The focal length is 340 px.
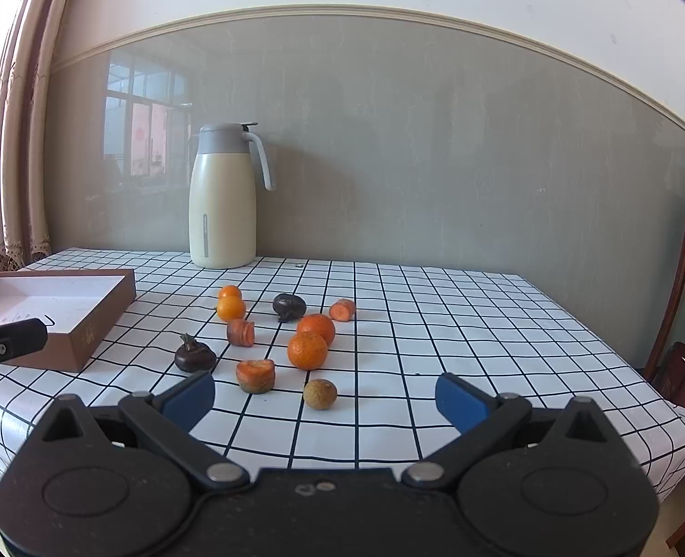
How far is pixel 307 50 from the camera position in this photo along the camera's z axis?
0.60 metres

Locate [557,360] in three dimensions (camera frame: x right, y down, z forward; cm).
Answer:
(27.4, 10.0, 36.1)

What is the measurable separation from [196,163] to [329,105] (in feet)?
0.95

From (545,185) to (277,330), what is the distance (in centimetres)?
66.3

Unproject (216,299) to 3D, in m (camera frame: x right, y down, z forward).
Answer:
(-0.187, 0.030, 0.483)

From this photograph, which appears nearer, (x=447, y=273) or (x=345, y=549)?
(x=345, y=549)

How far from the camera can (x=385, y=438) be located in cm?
24.4

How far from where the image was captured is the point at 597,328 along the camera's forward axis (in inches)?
29.69

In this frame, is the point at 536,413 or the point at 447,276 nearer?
the point at 536,413

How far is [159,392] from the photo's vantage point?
26.8 cm

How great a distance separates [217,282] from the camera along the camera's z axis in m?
0.55

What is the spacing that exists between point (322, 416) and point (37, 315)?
442 millimetres

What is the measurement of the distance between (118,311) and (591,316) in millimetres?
1043

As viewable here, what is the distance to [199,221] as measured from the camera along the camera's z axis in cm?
57.9

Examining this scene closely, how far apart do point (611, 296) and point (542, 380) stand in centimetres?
66.4

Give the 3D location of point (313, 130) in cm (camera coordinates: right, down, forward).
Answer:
(-5.8, -30.3, 65.3)

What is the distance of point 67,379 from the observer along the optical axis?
0.819 ft

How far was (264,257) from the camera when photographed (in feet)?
2.31

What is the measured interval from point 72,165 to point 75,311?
565 millimetres

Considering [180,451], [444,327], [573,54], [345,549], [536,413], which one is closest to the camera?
[345,549]

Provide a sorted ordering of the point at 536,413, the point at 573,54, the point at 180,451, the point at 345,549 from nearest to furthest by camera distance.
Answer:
1. the point at 345,549
2. the point at 180,451
3. the point at 536,413
4. the point at 573,54

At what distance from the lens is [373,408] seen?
279 millimetres
